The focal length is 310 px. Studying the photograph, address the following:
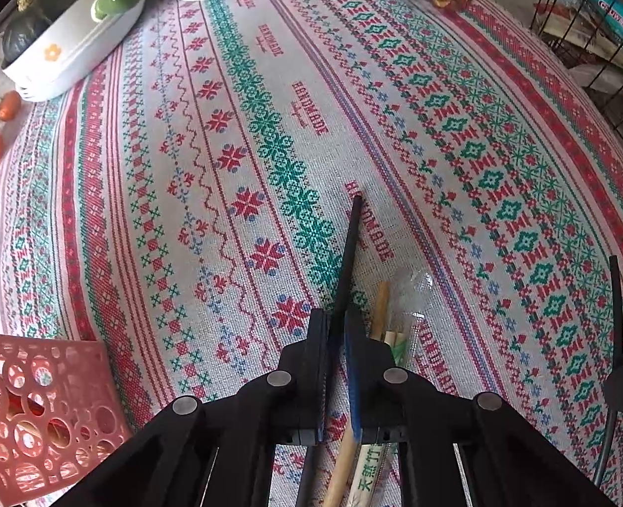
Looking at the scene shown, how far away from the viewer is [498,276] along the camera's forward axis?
12.2cm

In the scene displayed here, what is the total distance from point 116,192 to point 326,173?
13.0cm

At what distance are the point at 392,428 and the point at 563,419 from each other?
12.0 cm

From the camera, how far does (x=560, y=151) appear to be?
127mm

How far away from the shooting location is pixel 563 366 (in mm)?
106

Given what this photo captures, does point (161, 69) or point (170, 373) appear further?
point (161, 69)

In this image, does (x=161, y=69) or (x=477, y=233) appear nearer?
(x=477, y=233)

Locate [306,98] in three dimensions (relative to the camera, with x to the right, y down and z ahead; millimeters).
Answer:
(-4, -87, 155)

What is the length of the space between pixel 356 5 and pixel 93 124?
0.221 metres

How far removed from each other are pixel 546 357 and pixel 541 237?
0.060 metres

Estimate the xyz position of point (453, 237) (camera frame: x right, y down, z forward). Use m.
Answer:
(0.065, -0.007, 0.129)

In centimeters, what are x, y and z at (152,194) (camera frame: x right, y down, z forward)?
(-9.1, -3.2, 15.5)

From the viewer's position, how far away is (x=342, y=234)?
0.448 feet

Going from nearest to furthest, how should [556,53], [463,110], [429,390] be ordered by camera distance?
[429,390]
[463,110]
[556,53]

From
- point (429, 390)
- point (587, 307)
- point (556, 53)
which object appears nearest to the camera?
point (429, 390)

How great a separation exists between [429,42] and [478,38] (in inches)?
1.73

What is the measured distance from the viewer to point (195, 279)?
142 mm

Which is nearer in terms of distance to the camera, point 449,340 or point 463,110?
point 449,340

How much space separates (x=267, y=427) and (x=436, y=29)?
24.0cm

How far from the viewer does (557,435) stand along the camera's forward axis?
0.317 ft

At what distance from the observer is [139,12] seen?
0.190m

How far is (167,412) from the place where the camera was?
0.065 m

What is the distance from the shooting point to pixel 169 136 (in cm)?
16.3
